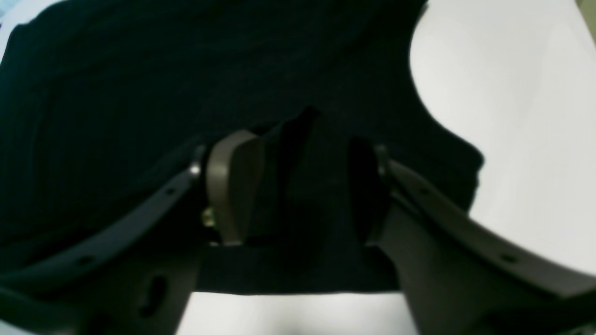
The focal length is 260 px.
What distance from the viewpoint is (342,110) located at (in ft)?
0.659

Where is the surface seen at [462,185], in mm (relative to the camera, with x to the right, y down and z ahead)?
(115, 12, 178)

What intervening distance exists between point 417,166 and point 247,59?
197 millimetres

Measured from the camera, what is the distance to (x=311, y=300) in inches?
7.17

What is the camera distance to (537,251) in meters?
0.160

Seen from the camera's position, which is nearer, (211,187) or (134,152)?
(211,187)

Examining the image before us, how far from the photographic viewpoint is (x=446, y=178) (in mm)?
182

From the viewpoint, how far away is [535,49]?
0.195m

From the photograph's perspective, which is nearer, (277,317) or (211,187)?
(211,187)

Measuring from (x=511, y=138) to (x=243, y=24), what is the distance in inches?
10.65

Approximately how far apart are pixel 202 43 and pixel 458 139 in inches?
10.90

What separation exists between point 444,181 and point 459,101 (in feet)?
0.217

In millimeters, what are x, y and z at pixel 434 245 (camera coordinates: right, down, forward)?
(35, 20, 66)

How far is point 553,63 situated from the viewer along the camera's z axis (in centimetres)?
18.9

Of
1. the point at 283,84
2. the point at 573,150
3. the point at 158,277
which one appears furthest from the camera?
the point at 283,84

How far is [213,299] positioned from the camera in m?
0.197

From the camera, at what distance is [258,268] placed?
19.5 centimetres

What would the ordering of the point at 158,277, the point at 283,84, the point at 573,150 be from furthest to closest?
the point at 283,84, the point at 573,150, the point at 158,277

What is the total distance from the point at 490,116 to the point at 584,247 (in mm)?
101

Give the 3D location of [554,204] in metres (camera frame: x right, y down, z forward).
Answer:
(0.168, 0.024, 0.166)

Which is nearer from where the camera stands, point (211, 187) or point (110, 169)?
point (211, 187)

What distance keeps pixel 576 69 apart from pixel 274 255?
0.864 ft

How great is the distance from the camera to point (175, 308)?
0.243ft
